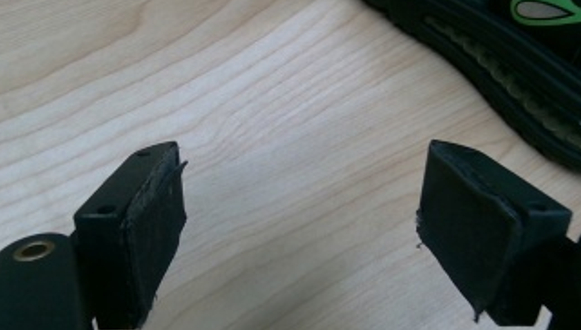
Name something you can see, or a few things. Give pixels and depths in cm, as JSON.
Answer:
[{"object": "sandal sole", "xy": [527, 51], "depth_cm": 15.0}]

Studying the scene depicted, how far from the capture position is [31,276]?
6.3cm

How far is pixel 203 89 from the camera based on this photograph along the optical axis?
15.7 centimetres

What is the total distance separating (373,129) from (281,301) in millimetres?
76

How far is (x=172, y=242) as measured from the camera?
0.320 feet

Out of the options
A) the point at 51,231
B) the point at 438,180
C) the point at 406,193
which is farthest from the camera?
the point at 406,193

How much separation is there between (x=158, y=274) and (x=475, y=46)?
0.486 feet

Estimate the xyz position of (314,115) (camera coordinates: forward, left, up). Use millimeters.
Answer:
(158, -9, 20)

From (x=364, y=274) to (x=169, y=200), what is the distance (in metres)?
0.073

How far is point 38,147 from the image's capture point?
0.456 feet

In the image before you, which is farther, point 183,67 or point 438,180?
point 183,67

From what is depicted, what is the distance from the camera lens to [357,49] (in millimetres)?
175

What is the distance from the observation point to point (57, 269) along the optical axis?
64mm

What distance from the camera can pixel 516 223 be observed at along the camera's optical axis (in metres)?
0.073

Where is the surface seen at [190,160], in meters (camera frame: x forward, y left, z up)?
(0.144, 0.037, 0.002)

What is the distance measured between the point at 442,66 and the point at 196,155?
0.114 meters

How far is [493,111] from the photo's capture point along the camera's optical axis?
0.169 metres

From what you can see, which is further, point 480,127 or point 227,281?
point 480,127
